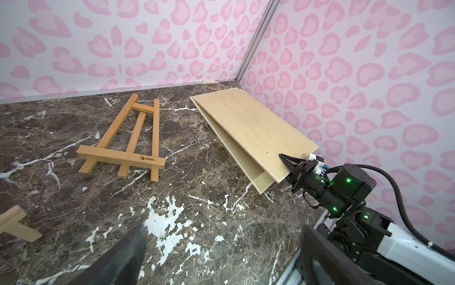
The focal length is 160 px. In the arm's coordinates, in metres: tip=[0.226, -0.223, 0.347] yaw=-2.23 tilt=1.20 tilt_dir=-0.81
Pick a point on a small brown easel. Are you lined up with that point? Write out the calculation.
Small brown easel: at (97, 153)
Going straight down, the gripper lands at: (162, 271)
Offset right in the image ≈ -0.200 m
Offset up in the image ≈ 0.199 m
Image right, in the arm's axes = (cos(yaw), sin(yaw)) = (cos(-2.23), sin(-2.23)) = (-0.612, -0.790)
Image up, in the arm's axes = (-sin(yaw), cos(yaw)) = (0.790, -0.612)
Move = offset right × image right + offset up × image up = -0.200 × (-0.612, -0.790) + 0.199 × (0.790, -0.612) = (0.280, 0.036) m
Goal = tip + move = (0.226, -0.223) + (0.280, 0.036) = (0.506, -0.187) m
Length of the move = √(0.280² + 0.036²) = 0.282 m
Lined up (within 0.02 m)? 0.282 ≥ 0.02, so no
